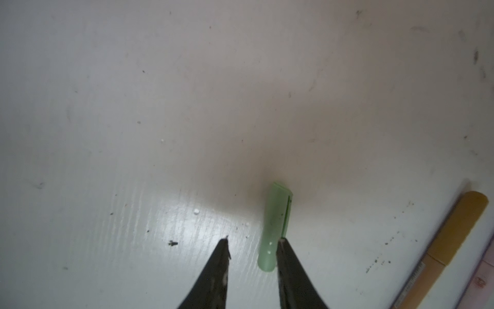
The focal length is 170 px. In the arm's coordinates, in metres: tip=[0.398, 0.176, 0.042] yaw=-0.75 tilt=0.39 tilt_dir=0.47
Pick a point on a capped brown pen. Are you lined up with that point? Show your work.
Capped brown pen: pixel (449, 235)
Going straight down, the gripper lands at: (245, 221)
Offset right in the picture ≈ 0.162 m
Offset up in the picture ≈ -0.016 m
Picture right, in the arm's axes = (cos(yaw), sin(yaw)) = (cos(-0.75), sin(-0.75)) = (0.732, -0.682)
Picture up, in the arm's axes = (-sin(yaw), cos(yaw)) = (0.682, 0.732)
Move = offset right * picture right + offset up * picture up = 0.162 * (0.732, -0.682) + (-0.016) * (0.682, 0.732) = (0.108, -0.122) m
Target = tip + move = (0.398, 0.176) + (0.108, -0.122) = (0.506, 0.054) m
Distance to move = sqrt(0.108^2 + (-0.122)^2) = 0.163 m
Lined up (within 0.02 m)? 0.163 >= 0.02, so no
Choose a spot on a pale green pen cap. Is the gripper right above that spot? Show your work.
Pale green pen cap: pixel (275, 216)
Going straight down, the gripper lands at: (245, 221)
Offset right in the picture ≈ 0.021 m
Offset up in the picture ≈ 0.004 m
Picture right, in the arm's axes = (cos(yaw), sin(yaw)) = (cos(-0.75), sin(-0.75)) = (0.732, -0.682)
Picture up, in the arm's axes = (-sin(yaw), cos(yaw)) = (0.682, 0.732)
Move = offset right * picture right + offset up * picture up = 0.021 * (0.732, -0.682) + 0.004 * (0.682, 0.732) = (0.018, -0.011) m
Target = tip + move = (0.398, 0.176) + (0.018, -0.011) = (0.416, 0.165) m
Distance to move = sqrt(0.018^2 + (-0.011)^2) = 0.021 m
Lined up (within 0.02 m)? 0.021 >= 0.02, so no
